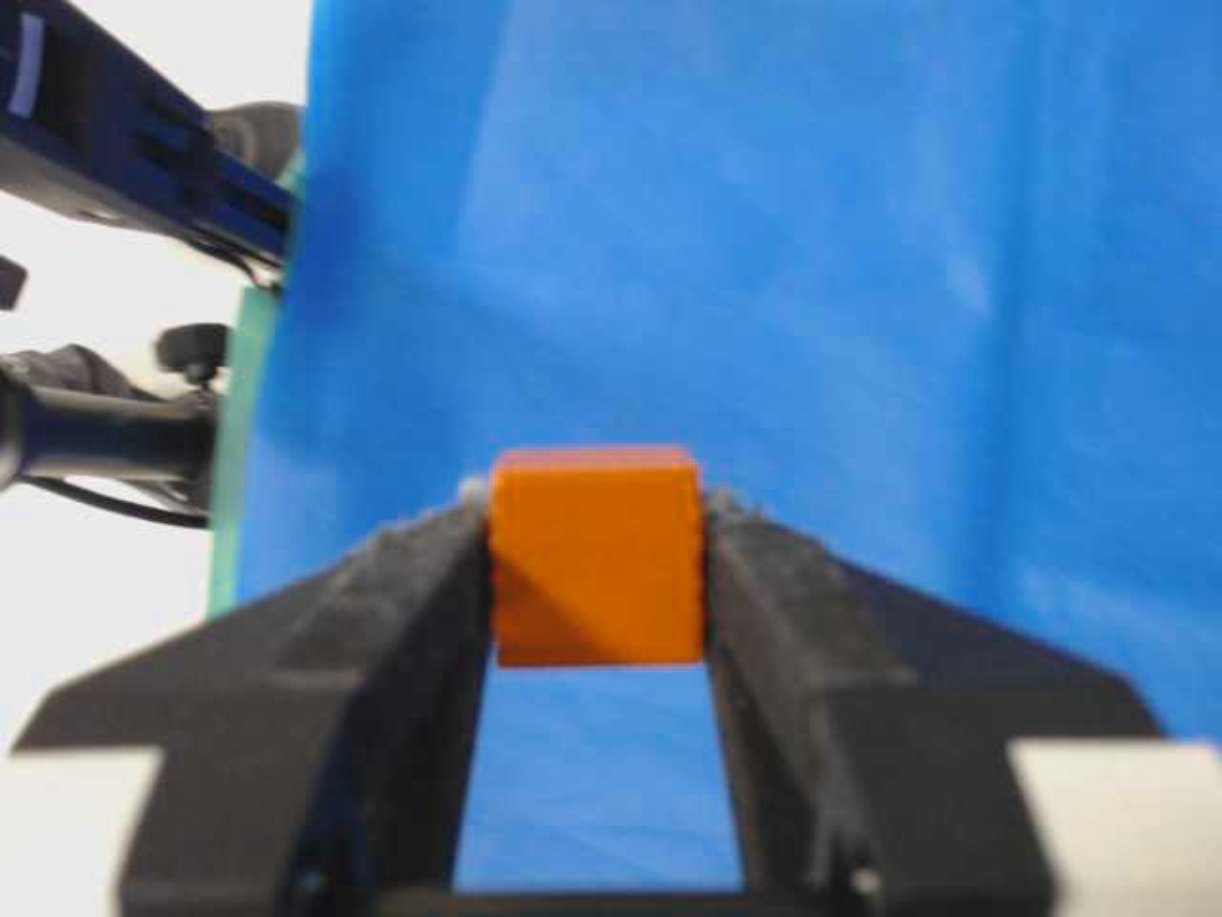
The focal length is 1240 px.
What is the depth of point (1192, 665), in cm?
36.3
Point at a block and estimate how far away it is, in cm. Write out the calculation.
Position in the image: (596, 530)
Edges: (493, 558), (702, 554)
Size in pixels = √((702 - 493)² + (558 - 554)²) = 209 px
Actual size ≈ 2.2 cm
Distance from the camera = focal length · actual size / size in pixels = 1240 · 2.2 / 209 = 13.1 cm
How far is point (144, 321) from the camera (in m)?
0.436
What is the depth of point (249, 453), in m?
0.392
